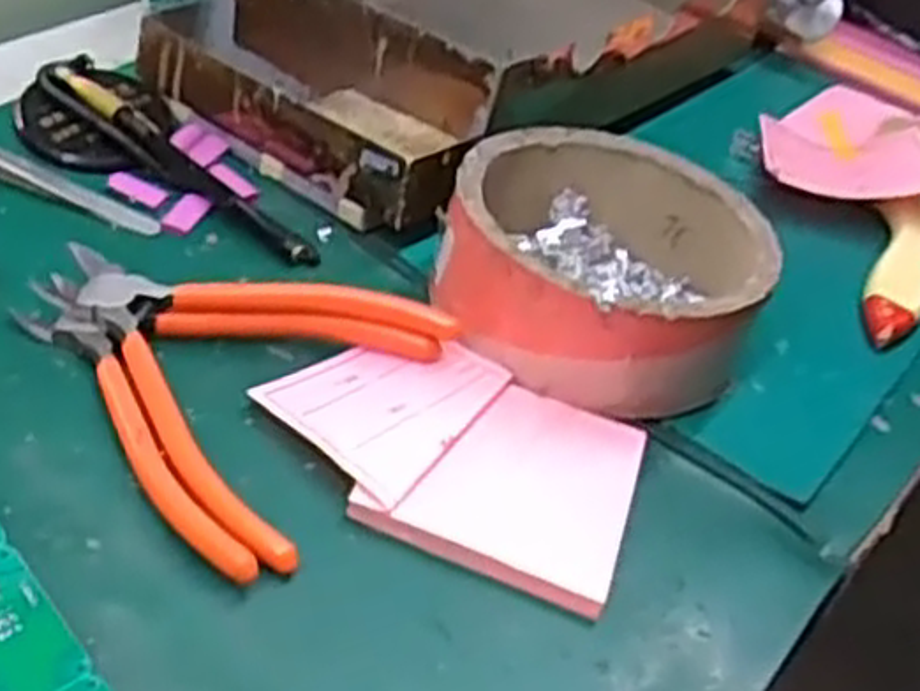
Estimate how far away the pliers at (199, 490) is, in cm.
43.2
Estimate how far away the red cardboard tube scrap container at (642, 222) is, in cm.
48.2
